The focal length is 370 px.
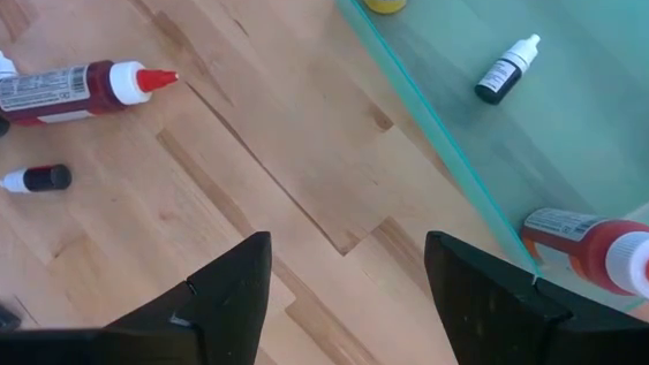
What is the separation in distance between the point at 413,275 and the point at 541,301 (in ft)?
0.643

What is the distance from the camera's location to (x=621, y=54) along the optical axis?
0.246m

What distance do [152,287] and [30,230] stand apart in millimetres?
107

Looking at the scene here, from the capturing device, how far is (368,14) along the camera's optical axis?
0.259m

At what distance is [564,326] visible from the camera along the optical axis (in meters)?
0.059

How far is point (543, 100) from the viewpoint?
0.250 meters

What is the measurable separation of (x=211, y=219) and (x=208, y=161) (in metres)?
0.042

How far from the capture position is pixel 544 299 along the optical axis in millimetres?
68

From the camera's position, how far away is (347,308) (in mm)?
261

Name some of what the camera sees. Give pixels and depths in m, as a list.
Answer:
- small dark bottle (505,69): 0.233 m

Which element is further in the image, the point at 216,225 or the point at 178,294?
the point at 216,225

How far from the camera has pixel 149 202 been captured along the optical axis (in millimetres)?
274

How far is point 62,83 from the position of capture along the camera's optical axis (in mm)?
243

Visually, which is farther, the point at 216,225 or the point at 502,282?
the point at 216,225

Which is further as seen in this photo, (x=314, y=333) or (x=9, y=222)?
(x=9, y=222)

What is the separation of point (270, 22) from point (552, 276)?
26.1 cm

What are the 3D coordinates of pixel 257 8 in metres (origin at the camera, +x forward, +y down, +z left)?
(0.267, -0.123, 0.047)

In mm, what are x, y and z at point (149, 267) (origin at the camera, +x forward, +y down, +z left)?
(274, 63, 130)
